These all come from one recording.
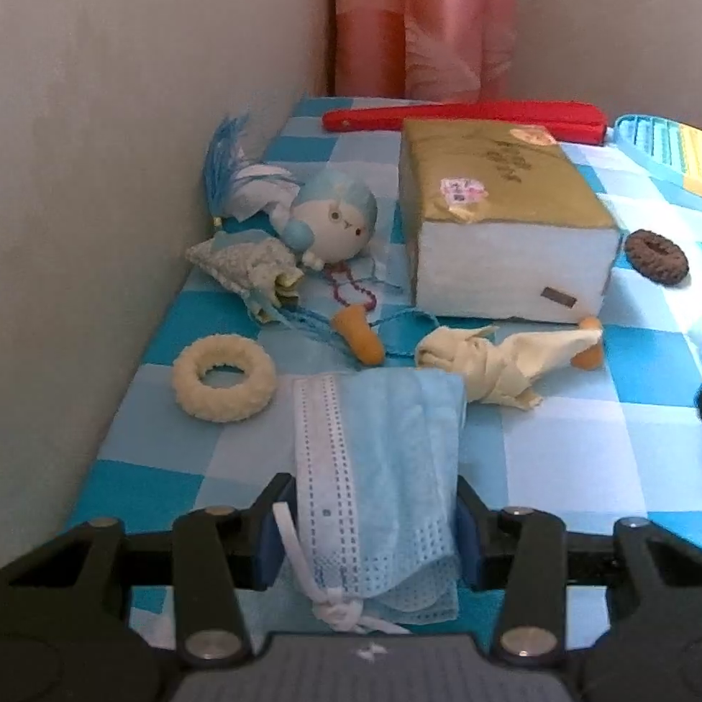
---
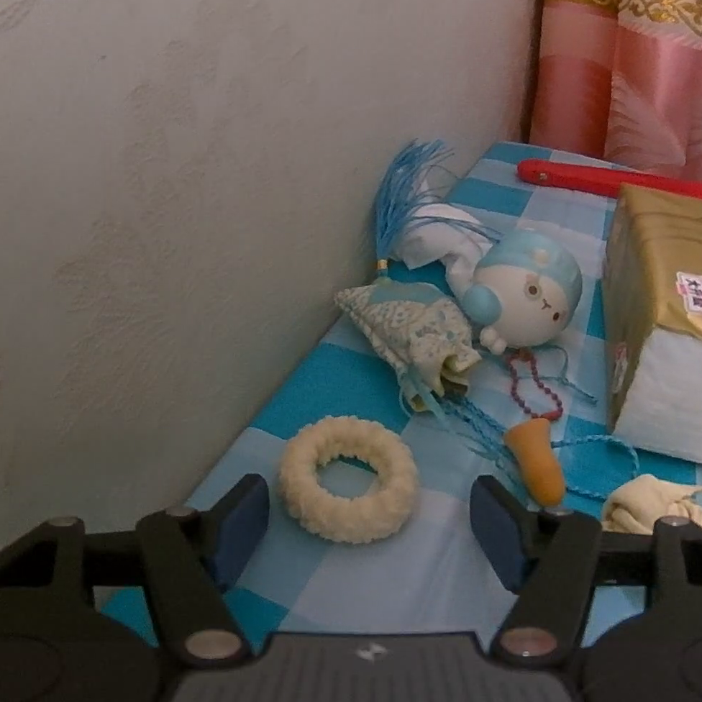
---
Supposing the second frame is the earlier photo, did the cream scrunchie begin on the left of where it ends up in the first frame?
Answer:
No
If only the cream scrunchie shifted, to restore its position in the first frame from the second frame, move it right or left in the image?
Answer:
Left
